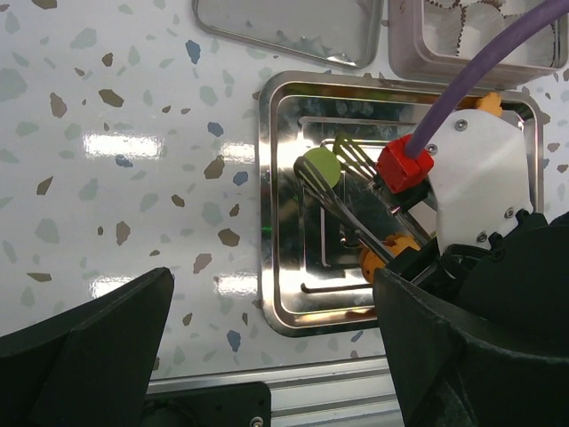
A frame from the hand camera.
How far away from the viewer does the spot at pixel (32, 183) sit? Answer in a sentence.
The spot at pixel (32, 183) appears at a camera distance of 28.6 cm.
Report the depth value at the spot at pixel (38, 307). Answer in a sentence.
The camera is separated from the spot at pixel (38, 307) by 28.8 cm.
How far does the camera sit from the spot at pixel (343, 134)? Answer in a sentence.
Looking through the camera, the spot at pixel (343, 134) is about 35.5 cm away.
